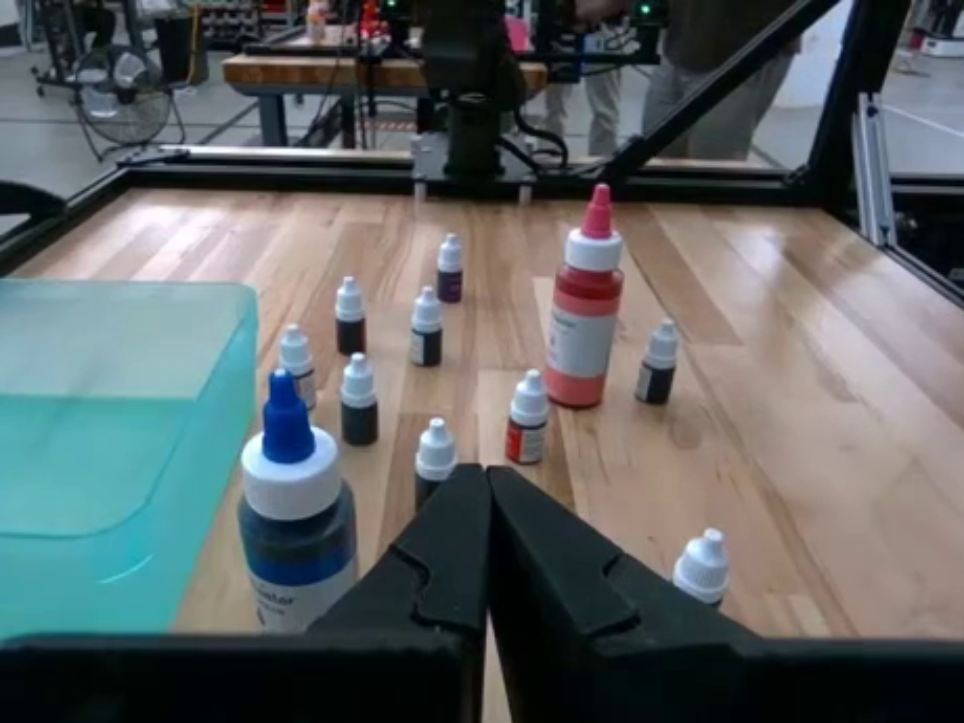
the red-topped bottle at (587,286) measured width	3 centimeters.
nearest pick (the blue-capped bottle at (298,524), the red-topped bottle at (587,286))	The blue-capped bottle.
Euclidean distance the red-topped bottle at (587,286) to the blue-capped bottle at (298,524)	21 centimeters.
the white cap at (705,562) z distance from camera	23 centimeters.
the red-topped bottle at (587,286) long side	12 centimeters.
